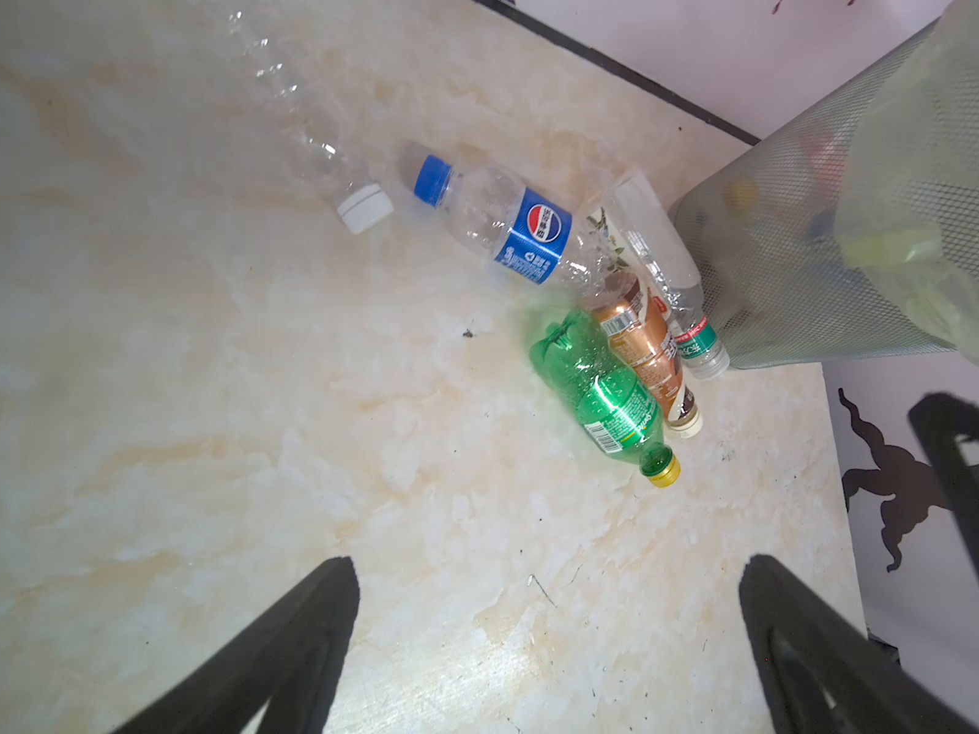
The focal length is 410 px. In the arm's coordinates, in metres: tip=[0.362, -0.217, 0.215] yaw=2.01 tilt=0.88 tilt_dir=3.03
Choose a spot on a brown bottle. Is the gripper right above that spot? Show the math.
Brown bottle: pixel (643, 345)
Spot straight below the gripper: (370, 507)
Gap right in the image ≈ 0.192 m
Gap up in the image ≈ 0.113 m
Image right, in the arm's axes = (cos(yaw), sin(yaw)) = (cos(2.01), sin(2.01)) = (-0.425, 0.905)
Image up, in the arm's axes = (-sin(yaw), cos(yaw)) = (-0.905, -0.425)
Move = gap right × image right + gap up × image up = 0.192 × (-0.425, 0.905) + 0.113 × (-0.905, -0.425) = (-0.184, 0.126) m
New position = tip + move = (0.362, -0.217) + (-0.184, 0.126) = (0.178, -0.091) m
Length of the move = √((-0.184)² + 0.126²) = 0.223 m
Lined up (within 0.02 m)? 0.223 ≥ 0.02, so no
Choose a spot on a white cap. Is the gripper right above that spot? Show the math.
White cap: pixel (365, 207)
Spot straight below the gripper: (370, 507)
Gap right in the image ≈ -0.026 m
Gap up in the image ≈ 0.172 m
Image right, in the arm's axes = (cos(yaw), sin(yaw)) = (cos(2.01), sin(2.01)) = (-0.425, 0.905)
Image up, in the arm's axes = (-sin(yaw), cos(yaw)) = (-0.905, -0.425)
Move = gap right × image right + gap up × image up = -0.026 × (-0.425, 0.905) + 0.172 × (-0.905, -0.425) = (-0.145, -0.097) m
New position = tip + move = (0.362, -0.217) + (-0.145, -0.097) = (0.217, -0.314) m
Length of the move = √((-0.145)² + (-0.097)²) = 0.174 m
Lined up (within 0.02 m)? 0.174 ≥ 0.02, so no
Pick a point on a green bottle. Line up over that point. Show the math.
Green bottle: pixel (582, 370)
Spot straight below the gripper: (370, 507)
Gap right in the image ≈ 0.133 m
Gap up in the image ≈ 0.088 m
Image right, in the arm's axes = (cos(yaw), sin(yaw)) = (cos(2.01), sin(2.01)) = (-0.425, 0.905)
Image up, in the arm's axes = (-sin(yaw), cos(yaw)) = (-0.905, -0.425)
Move = gap right × image right + gap up × image up = 0.133 × (-0.425, 0.905) + 0.088 × (-0.905, -0.425) = (-0.136, 0.083) m
New position = tip + move = (0.362, -0.217) + (-0.136, 0.083) = (0.226, -0.134) m
Length of the move = √((-0.136)² + 0.083²) = 0.159 m
Lined up before the move (within 0.02 m)? 0.159 ≥ 0.02, so no
